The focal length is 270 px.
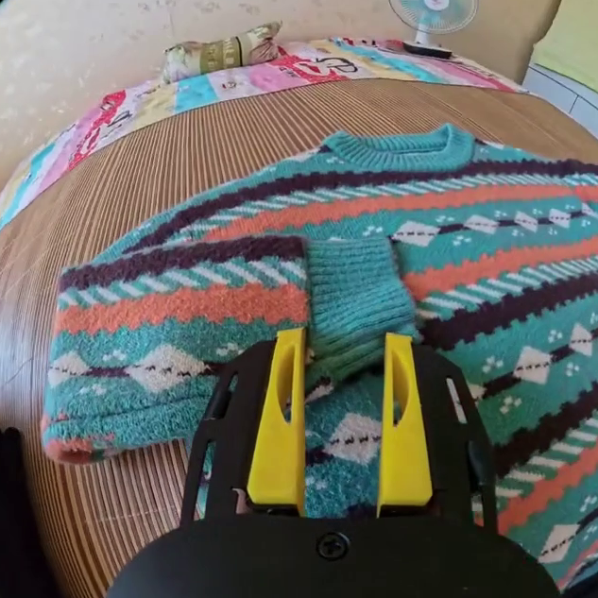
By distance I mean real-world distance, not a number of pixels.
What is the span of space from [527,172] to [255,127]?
0.456m

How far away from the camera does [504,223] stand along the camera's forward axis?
237 millimetres

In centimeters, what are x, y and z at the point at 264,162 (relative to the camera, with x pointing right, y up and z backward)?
(-5.2, 18.5, -34.0)

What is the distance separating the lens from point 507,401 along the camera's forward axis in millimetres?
148

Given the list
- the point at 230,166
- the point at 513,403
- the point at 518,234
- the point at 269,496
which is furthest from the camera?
the point at 230,166

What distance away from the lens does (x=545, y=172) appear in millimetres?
298

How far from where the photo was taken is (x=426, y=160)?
0.314 meters

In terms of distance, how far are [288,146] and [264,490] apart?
16.03 inches

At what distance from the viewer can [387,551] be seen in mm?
36

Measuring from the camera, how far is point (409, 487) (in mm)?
53

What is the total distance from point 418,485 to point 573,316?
269mm

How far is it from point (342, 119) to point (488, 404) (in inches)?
18.80

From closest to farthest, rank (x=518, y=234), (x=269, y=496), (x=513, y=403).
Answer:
(x=269, y=496) < (x=513, y=403) < (x=518, y=234)

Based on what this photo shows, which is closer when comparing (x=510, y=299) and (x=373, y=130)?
(x=510, y=299)

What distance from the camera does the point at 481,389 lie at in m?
0.157

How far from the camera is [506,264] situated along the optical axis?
209 mm

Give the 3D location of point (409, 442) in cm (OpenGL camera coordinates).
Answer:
(3.1, -4.2, -6.5)

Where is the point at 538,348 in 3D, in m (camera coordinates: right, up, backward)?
(0.202, -0.035, -0.163)

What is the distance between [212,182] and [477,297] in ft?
1.083

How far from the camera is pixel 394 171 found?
302 mm

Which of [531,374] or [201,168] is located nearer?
[531,374]

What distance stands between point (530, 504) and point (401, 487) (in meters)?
0.170

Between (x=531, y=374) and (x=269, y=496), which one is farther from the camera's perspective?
(x=531, y=374)
